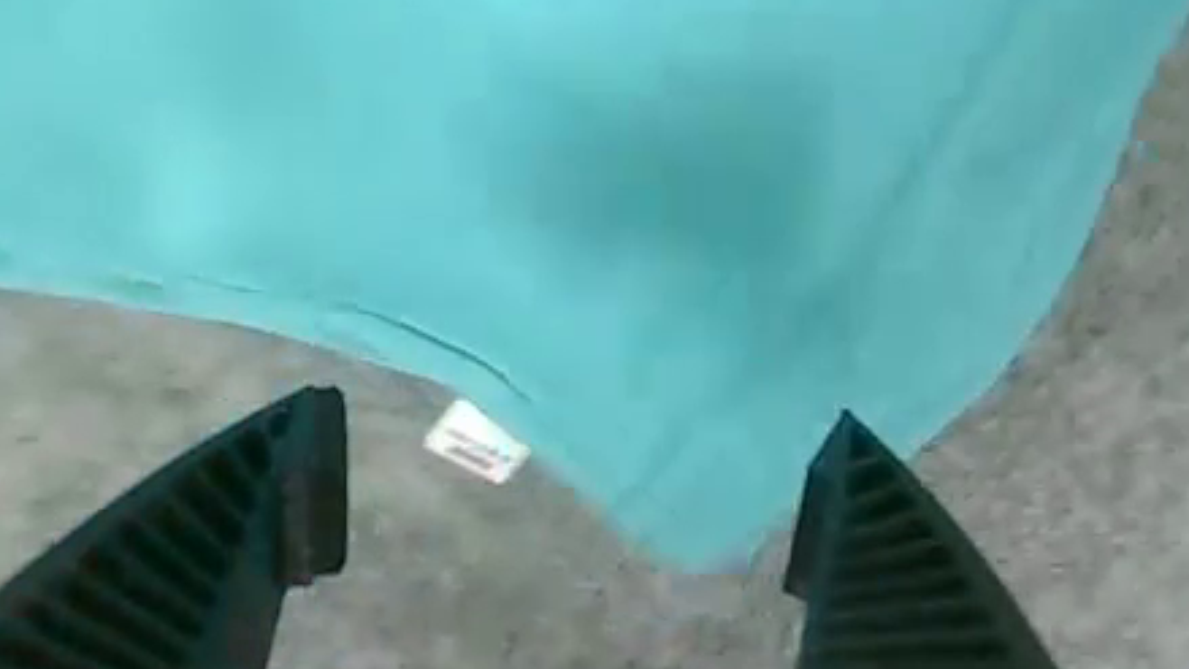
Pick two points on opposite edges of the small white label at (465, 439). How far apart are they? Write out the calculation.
True span ~ 1.5 cm
Opposite edges: (440, 419), (510, 475)
Span in the image = sqrt((510 - 440)**2 + (475 - 419)**2) = 90 px
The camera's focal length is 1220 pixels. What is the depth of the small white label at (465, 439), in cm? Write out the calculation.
Depth = focal length * true span / span in the image = 1220 * 1.5 / 90 = 20.3 cm
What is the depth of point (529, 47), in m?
0.17
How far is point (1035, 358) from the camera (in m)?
0.19
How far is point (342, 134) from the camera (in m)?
0.17
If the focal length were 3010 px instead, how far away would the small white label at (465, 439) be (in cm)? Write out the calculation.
Depth = focal length * true span / span in the image = 3010 * 1.5 / 90 = 50.2 cm
